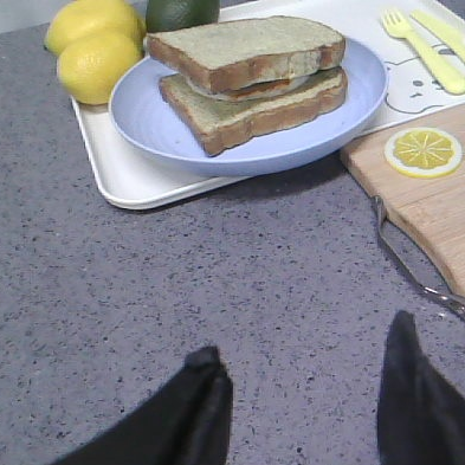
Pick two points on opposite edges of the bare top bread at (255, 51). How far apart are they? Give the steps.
True span ~ 14.1 cm
Opposite edges: (167, 66), (344, 37)
Span in the image = sqrt((344 - 167)**2 + (66 - 37)**2) = 179 px
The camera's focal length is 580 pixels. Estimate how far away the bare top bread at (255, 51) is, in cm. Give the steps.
Depth = focal length * true span / span in the image = 580 * 14.1 / 179 = 45.7 cm
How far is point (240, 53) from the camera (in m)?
0.428
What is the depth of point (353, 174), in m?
0.439
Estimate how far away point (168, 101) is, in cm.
48.8
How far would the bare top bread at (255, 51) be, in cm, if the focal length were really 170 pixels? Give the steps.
Depth = focal length * true span / span in the image = 170 * 14.1 / 179 = 13.4 cm
